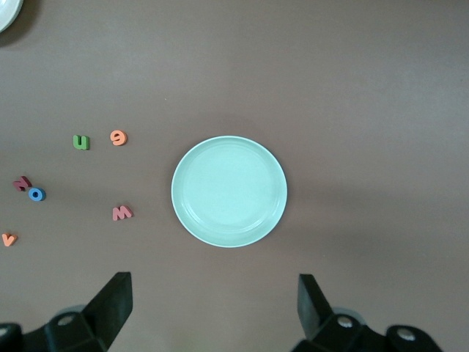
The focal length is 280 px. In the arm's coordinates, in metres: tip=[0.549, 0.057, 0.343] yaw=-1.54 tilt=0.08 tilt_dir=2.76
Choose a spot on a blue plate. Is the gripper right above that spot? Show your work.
Blue plate: pixel (229, 187)
Spot straight below the gripper: (234, 173)
Gap right in the image ≈ -0.011 m
Gap up in the image ≈ -0.025 m
Image right, in the arm's axes = (cos(yaw), sin(yaw)) = (cos(-1.54), sin(-1.54)) = (0.031, -1.000)
Image up, in the arm's axes = (-sin(yaw), cos(yaw)) = (1.000, 0.031)
Move = gap right * image right + gap up * image up = -0.011 * (0.031, -1.000) + (-0.025) * (1.000, 0.031) = (-0.025, 0.010) m
Target = tip + move = (0.549, 0.057) + (-0.025, 0.010) = (0.524, 0.067) m
Length of the move = sqrt((-0.025)^2 + 0.010^2) = 0.027 m
Lined up (within 0.02 m)? 0.027 >= 0.02, so no
